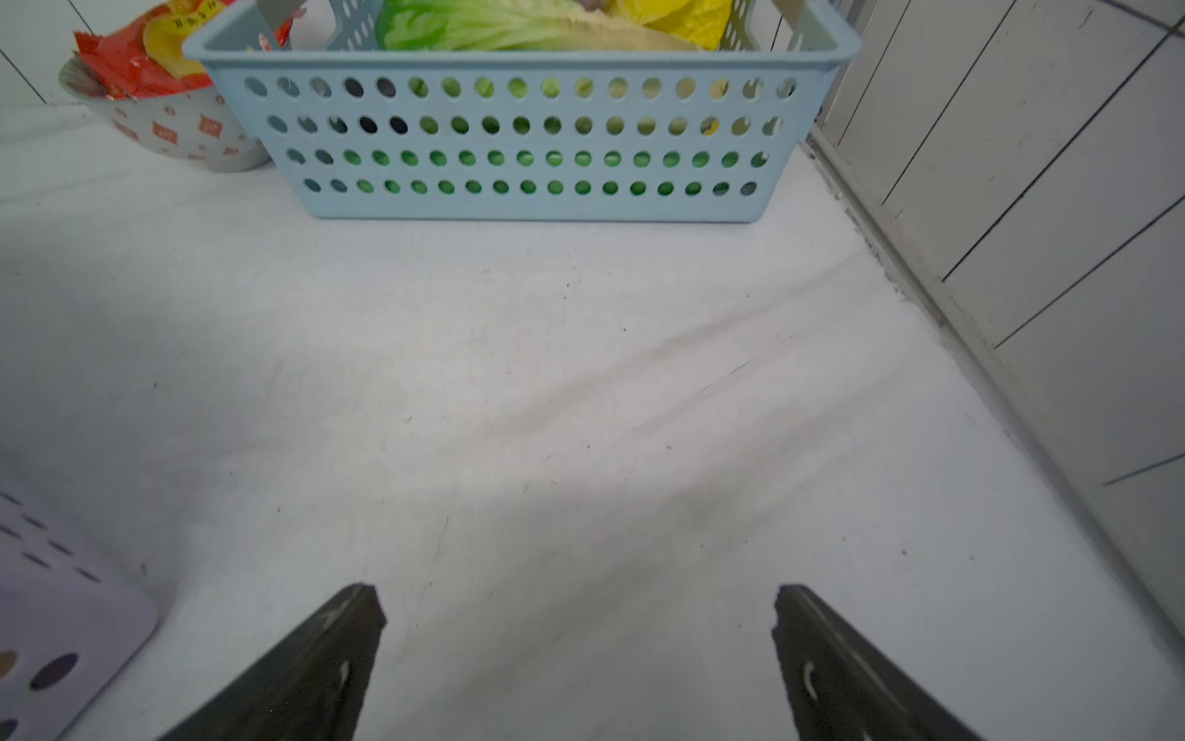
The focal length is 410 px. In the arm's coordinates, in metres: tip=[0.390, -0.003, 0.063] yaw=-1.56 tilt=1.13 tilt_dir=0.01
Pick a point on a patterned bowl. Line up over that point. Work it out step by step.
Patterned bowl: pixel (179, 128)
Going straight down, the gripper lands at: (577, 637)
Gap right in the picture ≈ -0.220 m
Gap up in the picture ≈ 0.217 m
Picture right, in the arm's axes = (cos(yaw), sin(yaw)) = (cos(-1.56), sin(-1.56)) = (0.011, -1.000)
Picture up, in the arm's axes = (-sin(yaw), cos(yaw)) = (1.000, 0.011)
Move = gap right × picture right + gap up × picture up = -0.220 × (0.011, -1.000) + 0.217 × (1.000, 0.011) = (0.215, 0.222) m
New position = tip + move = (0.390, -0.003) + (0.215, 0.222) = (0.605, 0.219) m
Length of the move = √(0.215² + 0.222²) = 0.309 m
Lined up to begin with (within 0.02 m)? 0.309 ≥ 0.02, so no
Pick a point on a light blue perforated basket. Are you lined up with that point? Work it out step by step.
Light blue perforated basket: pixel (525, 138)
Going straight down, the gripper lands at: (577, 637)
Gap right in the picture ≈ -0.027 m
Gap up in the picture ≈ 0.189 m
Picture right, in the arm's axes = (cos(yaw), sin(yaw)) = (cos(-1.56), sin(-1.56)) = (0.011, -1.000)
Picture up, in the arm's axes = (-sin(yaw), cos(yaw)) = (1.000, 0.011)
Move = gap right × picture right + gap up × picture up = -0.027 × (0.011, -1.000) + 0.189 × (1.000, 0.011) = (0.189, 0.029) m
New position = tip + move = (0.390, -0.003) + (0.189, 0.029) = (0.579, 0.026) m
Length of the move = √(0.189² + 0.029²) = 0.191 m
Lined up (within 0.02 m)? 0.191 ≥ 0.02, so no
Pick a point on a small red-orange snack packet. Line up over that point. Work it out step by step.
Small red-orange snack packet: pixel (147, 57)
Going straight down, the gripper lands at: (577, 637)
Gap right in the picture ≈ -0.250 m
Gap up in the picture ≈ 0.260 m
Picture right, in the arm's axes = (cos(yaw), sin(yaw)) = (cos(-1.56), sin(-1.56)) = (0.011, -1.000)
Picture up, in the arm's axes = (-sin(yaw), cos(yaw)) = (1.000, 0.011)
Move = gap right × picture right + gap up × picture up = -0.250 × (0.011, -1.000) + 0.260 × (1.000, 0.011) = (0.257, 0.253) m
New position = tip + move = (0.390, -0.003) + (0.257, 0.253) = (0.647, 0.250) m
Length of the move = √(0.257² + 0.253²) = 0.361 m
Lined up to begin with (within 0.02 m)? 0.361 ≥ 0.02, so no
